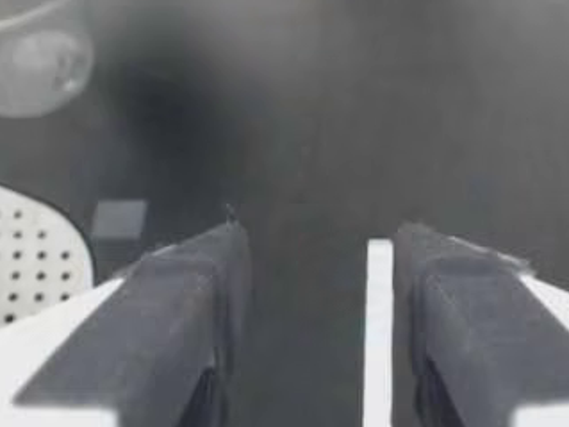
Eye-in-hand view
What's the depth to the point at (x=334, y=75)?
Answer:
Approximately 0.491 m
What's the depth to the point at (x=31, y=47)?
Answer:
Approximately 0.462 m
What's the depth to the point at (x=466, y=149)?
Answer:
Approximately 0.464 m
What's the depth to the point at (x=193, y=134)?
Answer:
Approximately 0.478 m
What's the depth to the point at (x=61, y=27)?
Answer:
Approximately 0.458 m
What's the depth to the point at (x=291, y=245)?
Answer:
Approximately 0.444 m
